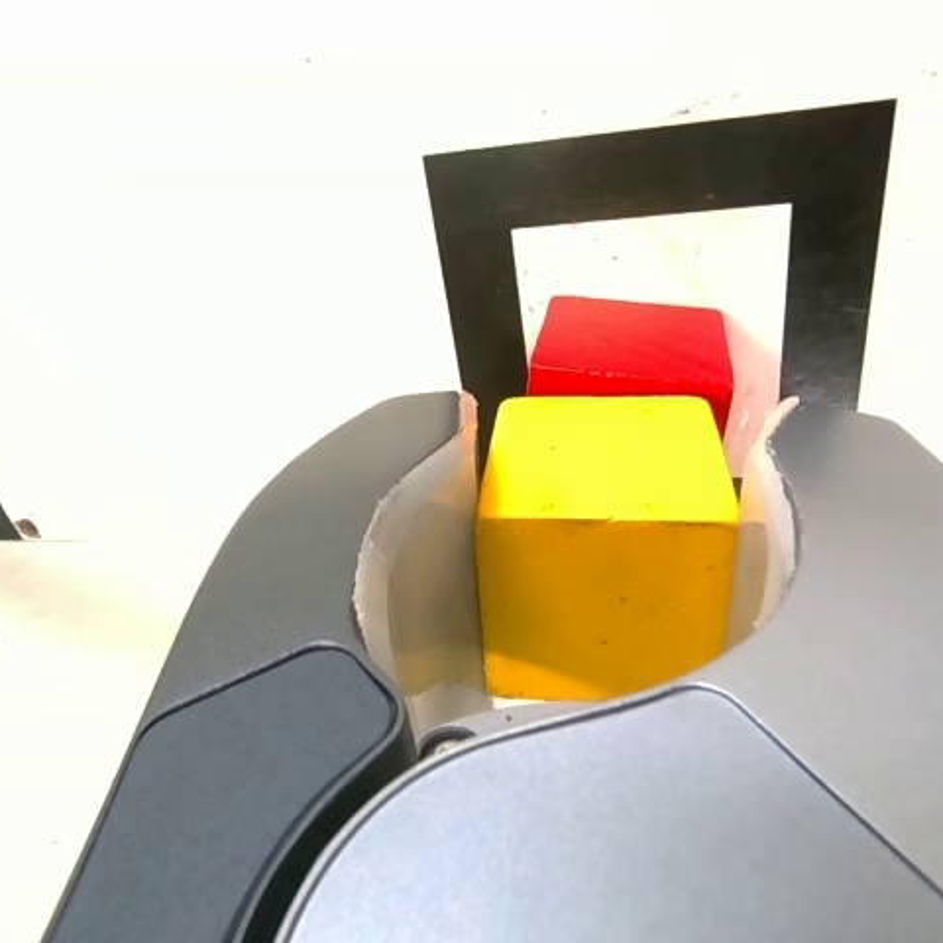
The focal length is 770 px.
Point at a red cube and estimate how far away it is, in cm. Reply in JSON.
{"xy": [602, 348], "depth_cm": 15.8}
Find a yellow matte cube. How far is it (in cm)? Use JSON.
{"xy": [649, 554], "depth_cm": 10.9}
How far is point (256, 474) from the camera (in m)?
0.233
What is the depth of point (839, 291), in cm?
17.2
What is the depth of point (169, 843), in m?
0.060
